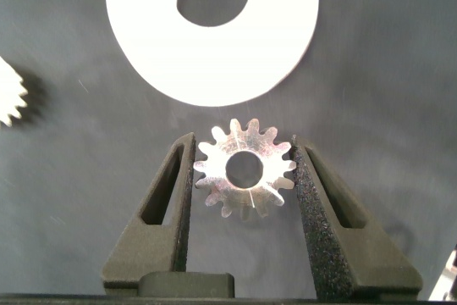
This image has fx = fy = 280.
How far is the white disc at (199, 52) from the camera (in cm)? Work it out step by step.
Actual size ≈ 12.0 cm
Edges: (124, 52), (304, 52)
Apparent size = 304 - 124 = 180 px
Depth = focal length * actual size / apparent size = 280 * 12.0 / 180 = 18.7 cm
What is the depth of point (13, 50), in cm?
19.5
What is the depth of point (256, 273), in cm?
19.1
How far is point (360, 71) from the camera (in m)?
0.18
